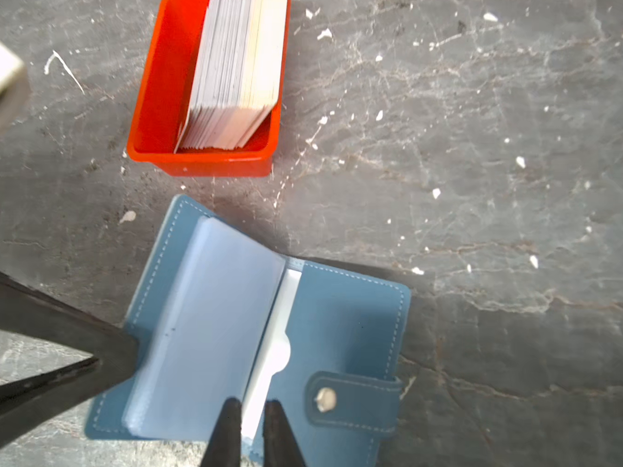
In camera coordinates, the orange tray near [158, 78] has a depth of 8.0 inches.
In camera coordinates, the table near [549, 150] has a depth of 8.5 inches.
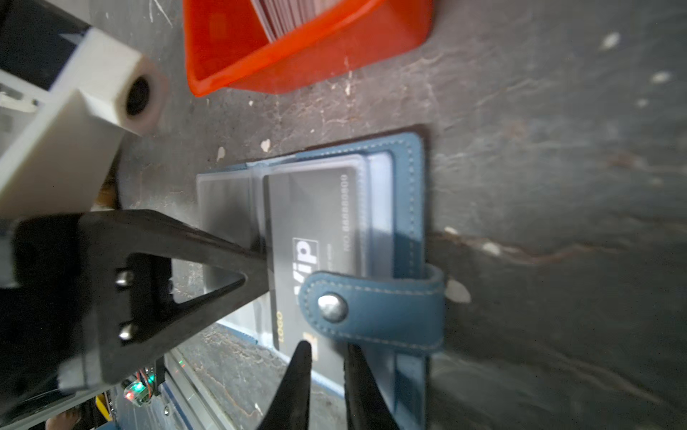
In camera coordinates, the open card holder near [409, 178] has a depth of 3.1 inches.
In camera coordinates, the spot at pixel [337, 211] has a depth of 3.7 inches.
